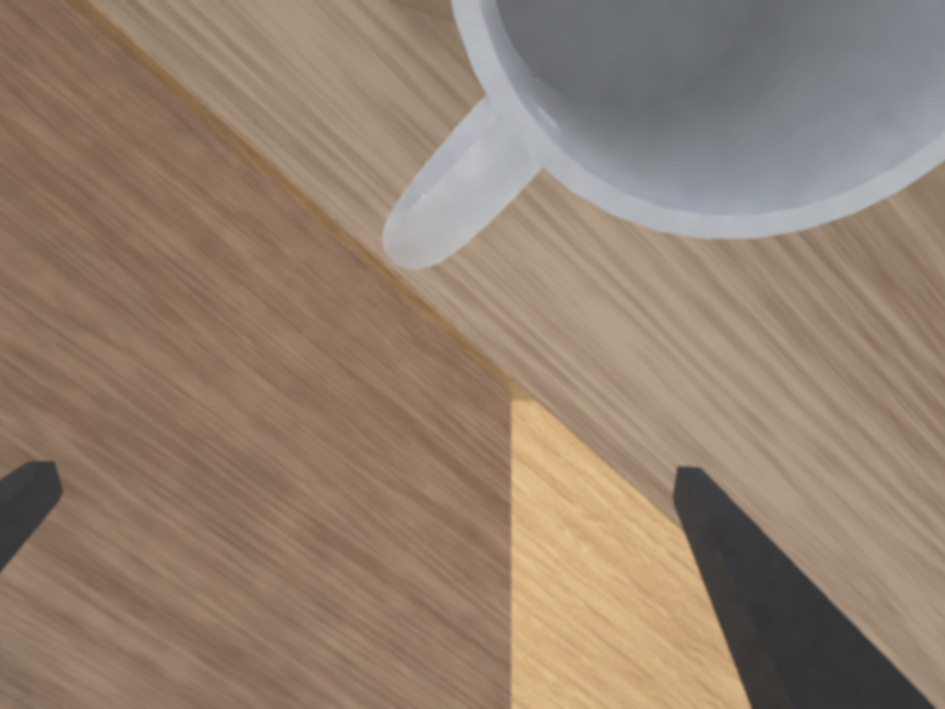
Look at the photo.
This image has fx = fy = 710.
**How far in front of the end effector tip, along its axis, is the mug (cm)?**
7 cm

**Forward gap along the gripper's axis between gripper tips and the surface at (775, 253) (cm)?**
11 cm

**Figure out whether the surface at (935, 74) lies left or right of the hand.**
right

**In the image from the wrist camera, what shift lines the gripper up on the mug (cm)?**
6 cm to the right, 4 cm up

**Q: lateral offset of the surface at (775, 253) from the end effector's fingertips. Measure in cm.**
10 cm to the right

